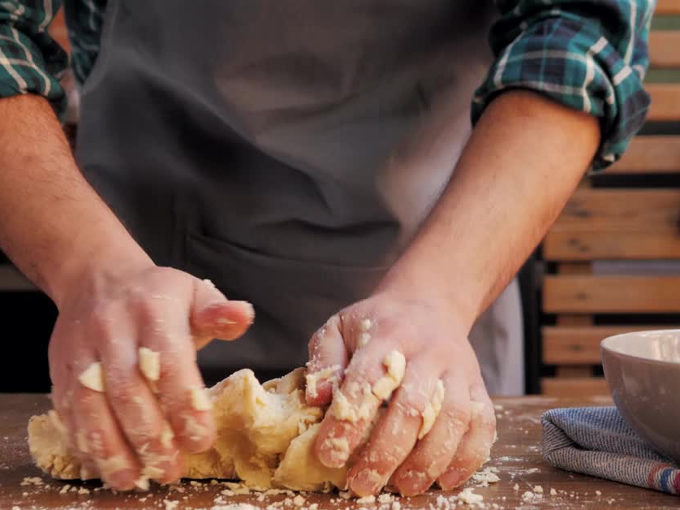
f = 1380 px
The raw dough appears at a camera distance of 929 millimetres.
